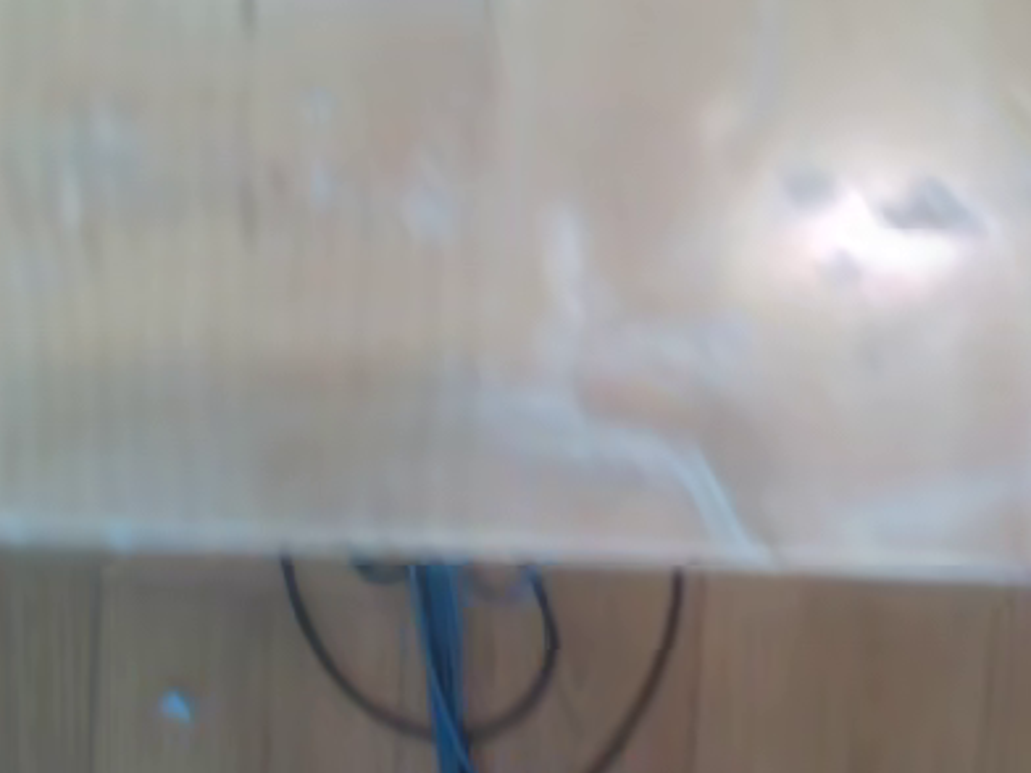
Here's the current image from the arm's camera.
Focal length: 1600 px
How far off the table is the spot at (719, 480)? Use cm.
0
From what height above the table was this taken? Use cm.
30
